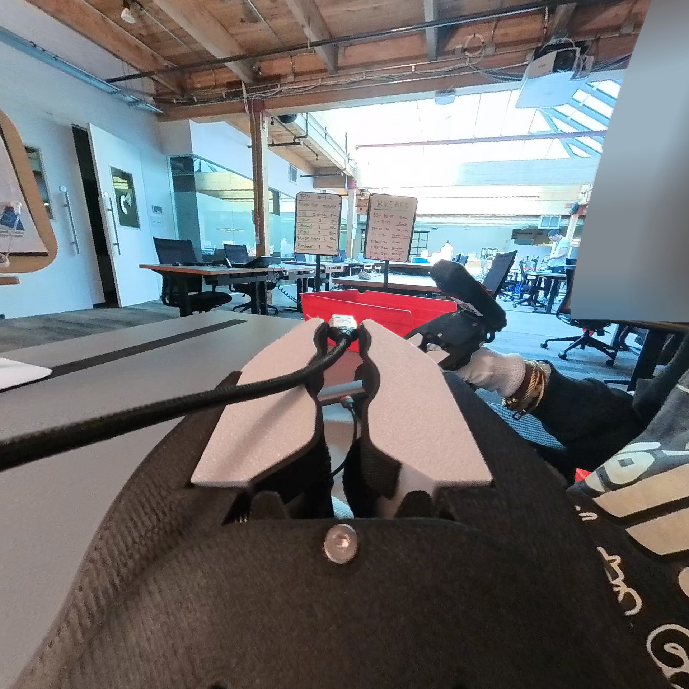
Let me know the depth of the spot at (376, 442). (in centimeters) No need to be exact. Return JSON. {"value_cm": 7}
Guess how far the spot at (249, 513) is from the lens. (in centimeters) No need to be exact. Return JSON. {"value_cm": 6}
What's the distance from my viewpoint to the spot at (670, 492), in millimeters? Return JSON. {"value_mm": 173}
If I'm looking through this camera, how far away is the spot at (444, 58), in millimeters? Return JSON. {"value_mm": 3388}
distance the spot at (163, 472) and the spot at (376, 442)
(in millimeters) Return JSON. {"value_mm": 49}
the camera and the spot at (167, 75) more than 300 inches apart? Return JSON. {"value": false}
